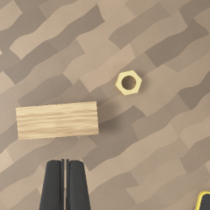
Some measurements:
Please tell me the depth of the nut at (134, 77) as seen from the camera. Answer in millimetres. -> 424 millimetres
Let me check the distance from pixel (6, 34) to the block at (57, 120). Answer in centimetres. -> 15.7 centimetres
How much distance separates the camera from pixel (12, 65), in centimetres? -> 42.6 centimetres
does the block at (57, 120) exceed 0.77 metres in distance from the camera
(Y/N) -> N
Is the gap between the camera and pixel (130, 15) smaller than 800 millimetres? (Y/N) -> Y
